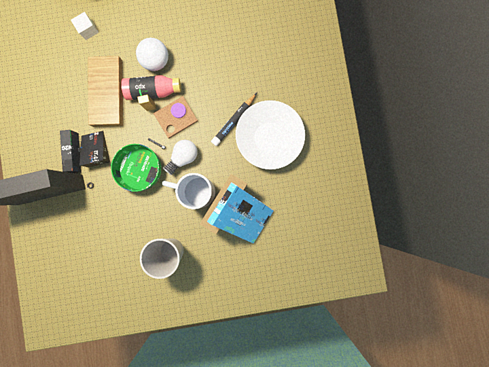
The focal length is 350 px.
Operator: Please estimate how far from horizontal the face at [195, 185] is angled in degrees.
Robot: about 0°
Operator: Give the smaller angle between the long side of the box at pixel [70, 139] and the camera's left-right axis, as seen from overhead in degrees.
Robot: about 85°
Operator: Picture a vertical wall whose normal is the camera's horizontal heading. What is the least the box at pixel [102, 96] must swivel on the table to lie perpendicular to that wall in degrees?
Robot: about 2°
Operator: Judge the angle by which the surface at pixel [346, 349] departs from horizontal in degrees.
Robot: about 90°
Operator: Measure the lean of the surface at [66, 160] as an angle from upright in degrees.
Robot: about 90°
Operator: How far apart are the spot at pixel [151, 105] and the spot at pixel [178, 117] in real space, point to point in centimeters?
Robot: about 6 centimeters
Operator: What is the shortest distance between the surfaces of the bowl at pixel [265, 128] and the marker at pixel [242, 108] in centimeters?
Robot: about 2 centimeters
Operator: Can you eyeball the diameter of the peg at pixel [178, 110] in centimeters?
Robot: about 3 centimeters
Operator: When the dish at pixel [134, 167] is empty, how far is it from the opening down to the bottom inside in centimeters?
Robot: about 4 centimeters
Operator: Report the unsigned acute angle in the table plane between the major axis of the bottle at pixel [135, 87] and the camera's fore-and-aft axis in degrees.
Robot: about 85°
